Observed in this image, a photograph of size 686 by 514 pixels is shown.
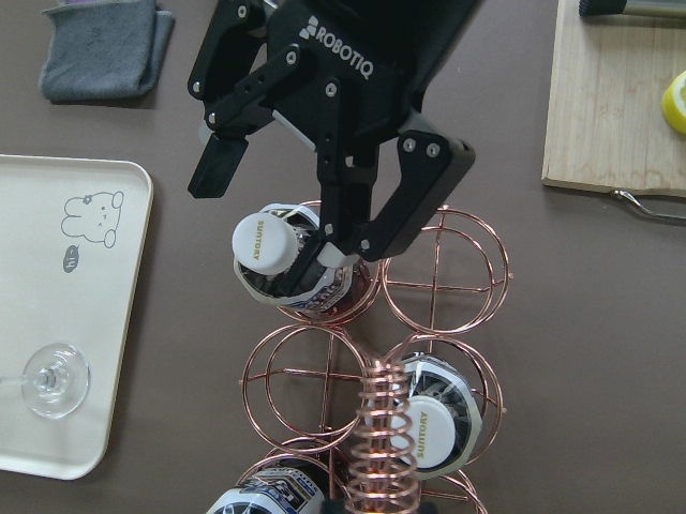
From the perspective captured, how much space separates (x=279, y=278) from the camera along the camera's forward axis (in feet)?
0.84

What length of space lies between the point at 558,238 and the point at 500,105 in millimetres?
142

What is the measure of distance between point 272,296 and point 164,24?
1.372 feet

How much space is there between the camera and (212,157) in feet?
0.83

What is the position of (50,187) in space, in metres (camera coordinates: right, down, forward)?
(-0.308, -0.076, 0.524)

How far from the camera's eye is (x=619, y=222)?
0.45 metres

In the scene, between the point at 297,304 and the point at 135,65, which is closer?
the point at 297,304

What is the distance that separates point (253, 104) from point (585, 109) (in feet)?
1.21

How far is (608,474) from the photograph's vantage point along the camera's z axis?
0.41 meters

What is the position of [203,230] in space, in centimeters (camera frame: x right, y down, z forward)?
(-14.0, -2.9, 49.6)

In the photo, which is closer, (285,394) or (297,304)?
(297,304)

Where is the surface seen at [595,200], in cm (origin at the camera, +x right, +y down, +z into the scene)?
(23.1, -5.4, 45.7)

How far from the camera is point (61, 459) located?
1.522 feet

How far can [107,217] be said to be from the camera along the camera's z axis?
50.9 centimetres

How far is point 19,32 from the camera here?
0.57 meters

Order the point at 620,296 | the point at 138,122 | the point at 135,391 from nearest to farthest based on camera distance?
the point at 620,296 → the point at 135,391 → the point at 138,122

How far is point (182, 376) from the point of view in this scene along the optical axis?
46.9 cm

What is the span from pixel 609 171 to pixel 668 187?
51 millimetres

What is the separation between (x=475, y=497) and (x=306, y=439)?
5.88 inches

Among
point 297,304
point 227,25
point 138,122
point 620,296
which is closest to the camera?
point 227,25

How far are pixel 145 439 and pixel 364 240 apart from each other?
14.15 inches

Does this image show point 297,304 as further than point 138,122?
No

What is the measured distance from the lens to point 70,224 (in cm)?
51.3
